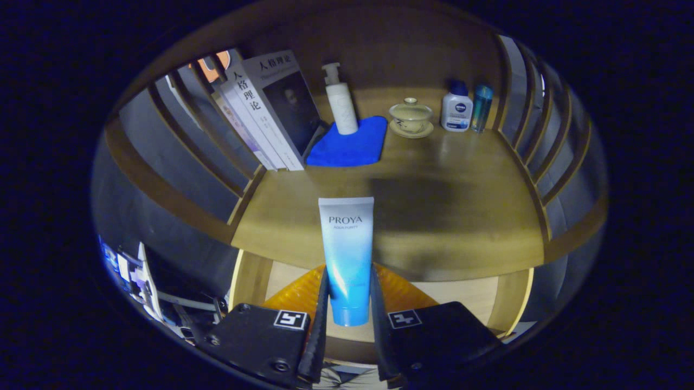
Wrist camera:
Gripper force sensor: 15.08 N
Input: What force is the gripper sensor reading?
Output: 15.08 N
Input: How far is the blue cloth at (352, 143) away from the white pump bottle at (340, 99) (mm)? No need to be exact.
Output: approx. 103 mm
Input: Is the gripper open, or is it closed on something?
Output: Closed on a tube
Input: Distance from camera to the blue cloth at (352, 143): does it exceed 160 mm?
Output: yes
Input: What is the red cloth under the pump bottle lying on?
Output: The cloth is blue, and it's on a wooden surface
Input: Give me the range from the camera to the point at (480, 120). Measure in mm. No need to be exact.
Output: approx. 263 mm
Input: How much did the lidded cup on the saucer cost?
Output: Can't tell from the photo
